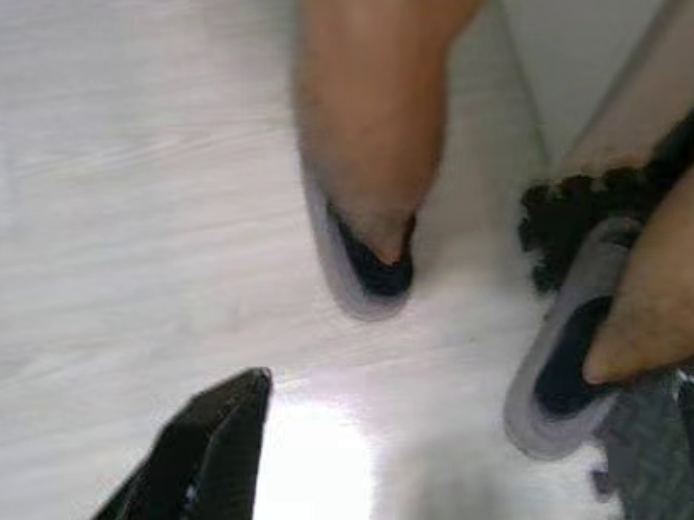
### Are the camera and the point at column 610, row 207 separated by more than 30 centimetres?
a) No
b) Yes
b

### How far is the point at column 211, row 357 from the point at column 610, row 207?
a) 46 centimetres
b) 92 centimetres
c) 23 centimetres
d) 11 centimetres
a

### Estimate how far the point at column 22, row 429 lies from the point at column 36, row 130 in the physical scene.
a) 33 centimetres
b) 51 centimetres
a

### At what distance from the camera does the point at column 36, row 130 appear?
a) 277 centimetres
b) 149 centimetres
c) 80 centimetres
d) 515 centimetres
c

